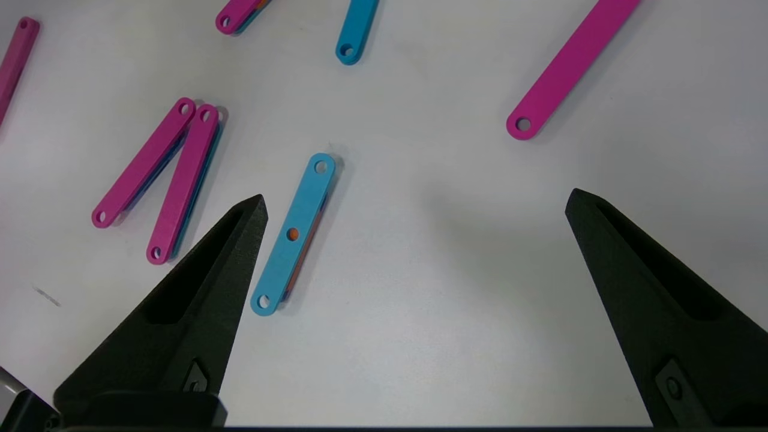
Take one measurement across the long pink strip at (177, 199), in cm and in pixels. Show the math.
Real size ≈ 12.9 cm
Edges: (155, 264), (211, 106)
Apparent size = √((211 − 155)² + (264 − 106)²) = 168 px
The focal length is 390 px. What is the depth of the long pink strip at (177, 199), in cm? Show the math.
Depth = focal length × real size / apparent size = 390 × 12.9 / 168 = 29.9 cm
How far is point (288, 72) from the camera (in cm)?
29.7
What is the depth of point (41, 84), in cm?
36.5
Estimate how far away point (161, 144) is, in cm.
30.6
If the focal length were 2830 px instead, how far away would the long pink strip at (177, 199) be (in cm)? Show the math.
Depth = focal length × real size / apparent size = 2830 × 12.9 / 168 = 217.3 cm
